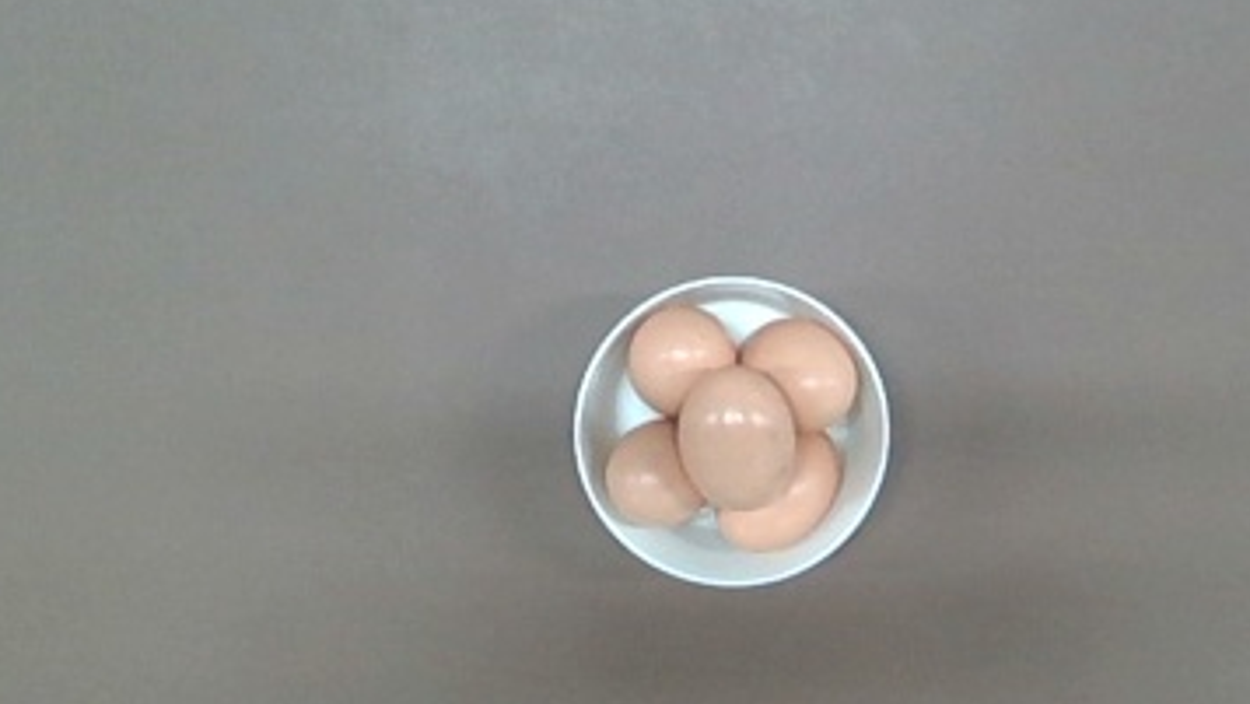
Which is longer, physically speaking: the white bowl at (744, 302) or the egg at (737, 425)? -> The white bowl
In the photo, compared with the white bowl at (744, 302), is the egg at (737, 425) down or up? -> Down
